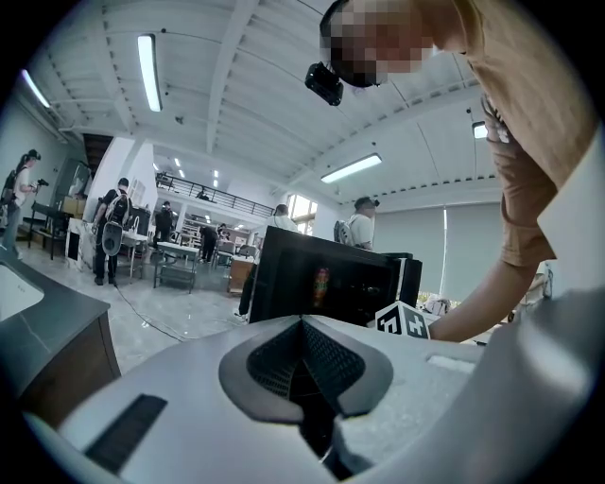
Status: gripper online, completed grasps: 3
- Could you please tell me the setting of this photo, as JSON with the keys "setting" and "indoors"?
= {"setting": "large open workspace with tables", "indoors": true}
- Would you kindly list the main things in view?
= Gripper jaws, dark box-like object, marked white block, people, backpacks, tables, ceiling lights
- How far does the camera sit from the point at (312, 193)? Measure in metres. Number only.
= 3.73
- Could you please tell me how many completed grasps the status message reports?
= 3 grasps
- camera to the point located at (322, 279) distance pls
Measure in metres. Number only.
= 0.52
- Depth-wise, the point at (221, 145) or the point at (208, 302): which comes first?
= point at (208, 302)
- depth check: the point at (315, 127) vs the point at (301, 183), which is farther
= point at (301, 183)
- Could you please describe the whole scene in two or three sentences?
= This is a wide, fisheye view of a large indoor space with a white ceiling and long bright lights, with dark gripper jaws in the foreground. A person in a tan shirt leans in from the right, near a dark, box-like object and a white block with black markings. Several other people, some wearing backpacks, stand among tables in the background.
